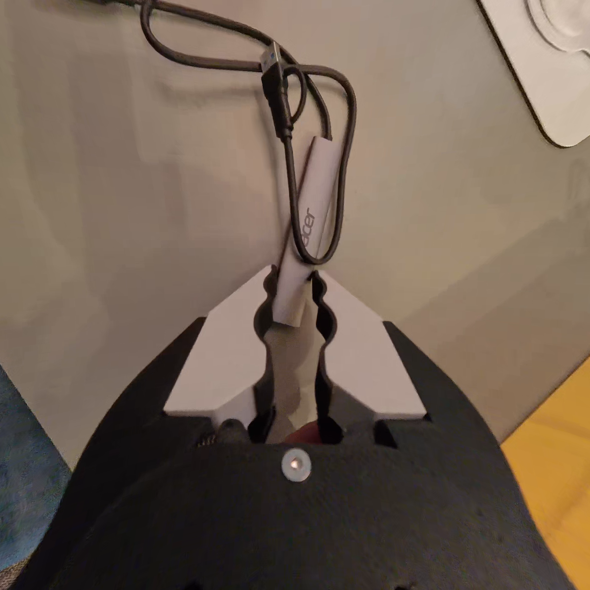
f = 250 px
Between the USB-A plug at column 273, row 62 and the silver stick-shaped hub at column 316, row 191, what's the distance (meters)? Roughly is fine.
Around 0.07 m.

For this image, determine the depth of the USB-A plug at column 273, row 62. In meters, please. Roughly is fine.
Around 0.14 m.

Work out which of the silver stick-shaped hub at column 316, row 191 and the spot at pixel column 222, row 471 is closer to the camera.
The spot at pixel column 222, row 471.

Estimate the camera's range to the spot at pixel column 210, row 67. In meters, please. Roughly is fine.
Around 0.15 m.

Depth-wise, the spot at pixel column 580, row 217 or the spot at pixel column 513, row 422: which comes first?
The spot at pixel column 513, row 422.

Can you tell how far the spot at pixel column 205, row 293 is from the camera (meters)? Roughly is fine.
Around 0.14 m.

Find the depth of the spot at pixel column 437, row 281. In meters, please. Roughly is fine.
Around 0.18 m.

